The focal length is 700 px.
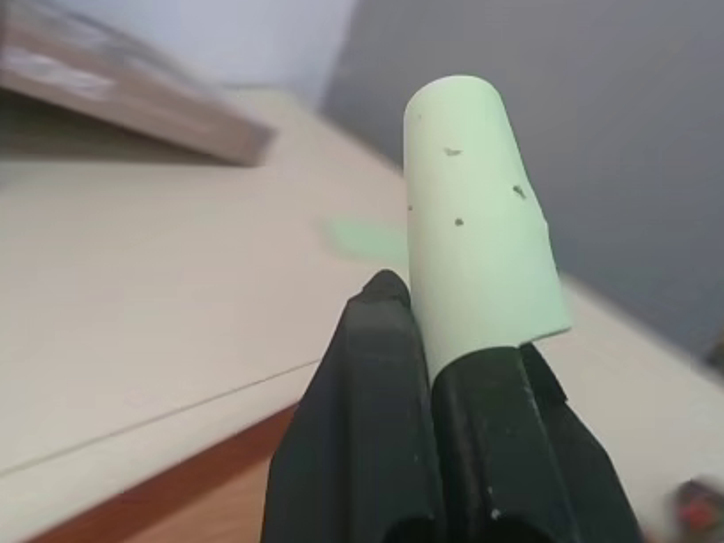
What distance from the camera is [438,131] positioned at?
0.114 m

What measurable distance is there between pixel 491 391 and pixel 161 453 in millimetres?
260

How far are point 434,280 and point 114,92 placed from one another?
1.444 feet

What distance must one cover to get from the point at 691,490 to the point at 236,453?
0.269 meters

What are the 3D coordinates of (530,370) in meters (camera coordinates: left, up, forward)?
(-0.018, -0.010, 0.074)

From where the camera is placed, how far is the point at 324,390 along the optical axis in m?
0.073

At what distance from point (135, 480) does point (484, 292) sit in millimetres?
242

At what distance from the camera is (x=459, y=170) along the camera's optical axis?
10.3 cm

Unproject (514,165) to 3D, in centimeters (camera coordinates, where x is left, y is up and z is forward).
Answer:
(-2.4, 1.7, 10.8)

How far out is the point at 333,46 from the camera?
0.944 m

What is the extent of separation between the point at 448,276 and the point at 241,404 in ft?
0.895

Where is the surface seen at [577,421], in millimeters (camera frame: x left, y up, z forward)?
(-21, -15, 69)

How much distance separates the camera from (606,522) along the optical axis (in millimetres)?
61

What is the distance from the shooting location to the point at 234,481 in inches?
11.08

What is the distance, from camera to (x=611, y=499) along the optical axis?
6.3cm

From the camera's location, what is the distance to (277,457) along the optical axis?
6.7 cm

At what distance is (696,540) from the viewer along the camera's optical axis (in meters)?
0.360
